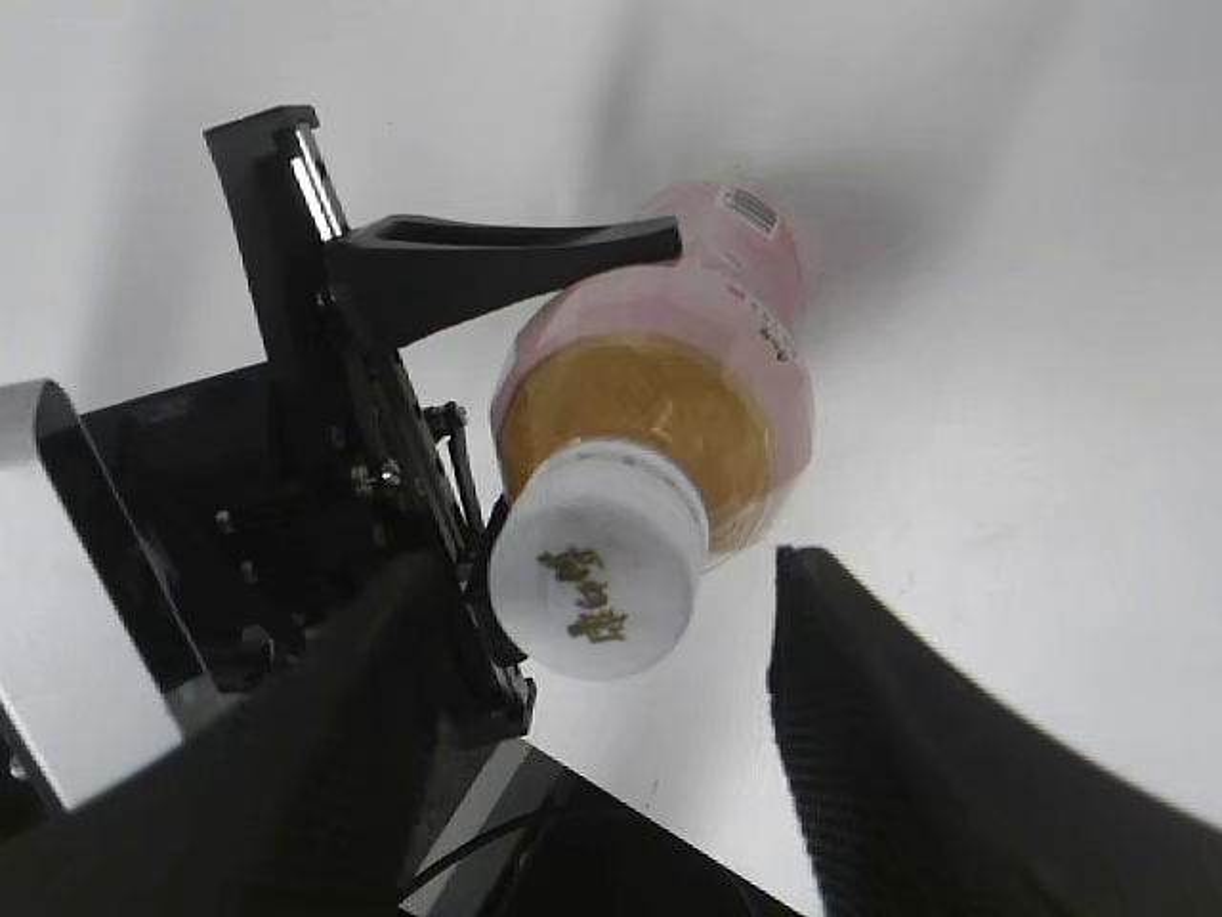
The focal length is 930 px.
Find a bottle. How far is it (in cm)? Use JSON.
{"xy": [652, 405], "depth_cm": 16.1}
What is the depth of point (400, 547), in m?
0.21
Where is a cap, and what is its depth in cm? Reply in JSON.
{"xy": [600, 553], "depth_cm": 12.9}
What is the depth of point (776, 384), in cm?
17.7
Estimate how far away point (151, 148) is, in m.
0.44
